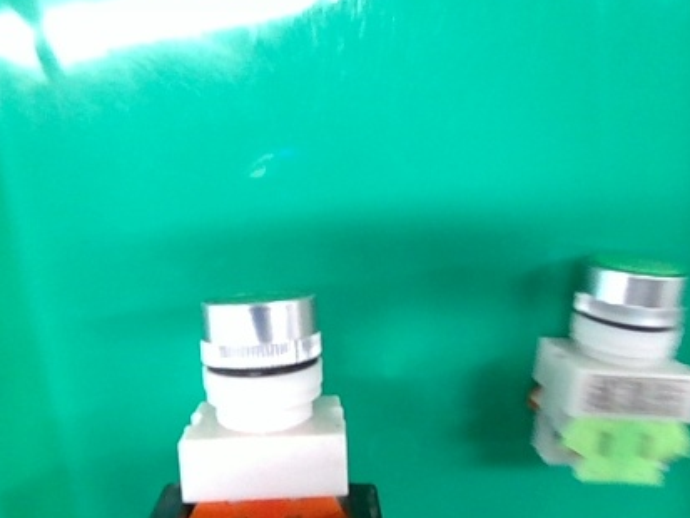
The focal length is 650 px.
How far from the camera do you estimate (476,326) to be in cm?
20.3

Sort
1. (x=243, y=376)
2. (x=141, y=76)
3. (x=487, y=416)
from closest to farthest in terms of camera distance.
(x=243, y=376), (x=141, y=76), (x=487, y=416)

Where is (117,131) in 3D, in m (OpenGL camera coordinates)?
(-0.065, 0.036, -0.185)

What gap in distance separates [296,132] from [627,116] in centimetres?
9.6

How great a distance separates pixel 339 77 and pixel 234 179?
1.64 inches

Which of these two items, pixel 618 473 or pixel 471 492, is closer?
pixel 618 473

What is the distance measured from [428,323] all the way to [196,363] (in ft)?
0.241

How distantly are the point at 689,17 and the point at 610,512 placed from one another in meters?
0.156

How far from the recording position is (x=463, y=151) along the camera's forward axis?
7.58 inches

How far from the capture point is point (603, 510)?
0.218 metres

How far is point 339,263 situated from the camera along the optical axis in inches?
7.73

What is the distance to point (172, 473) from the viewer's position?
8.09 inches

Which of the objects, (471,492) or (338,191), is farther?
(471,492)

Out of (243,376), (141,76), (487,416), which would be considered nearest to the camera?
(243,376)

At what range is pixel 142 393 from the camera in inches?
7.86

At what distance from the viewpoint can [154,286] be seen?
0.636 feet

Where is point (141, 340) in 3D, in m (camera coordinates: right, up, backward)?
(-0.063, -0.025, -0.197)

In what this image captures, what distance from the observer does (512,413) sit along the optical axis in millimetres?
210

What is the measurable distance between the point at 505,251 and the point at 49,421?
151 millimetres

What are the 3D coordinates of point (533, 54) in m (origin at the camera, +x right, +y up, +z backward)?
(0.053, 0.057, -0.189)

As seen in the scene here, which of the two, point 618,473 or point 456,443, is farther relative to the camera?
point 456,443

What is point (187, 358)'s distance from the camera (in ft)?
0.652

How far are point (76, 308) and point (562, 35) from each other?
162mm
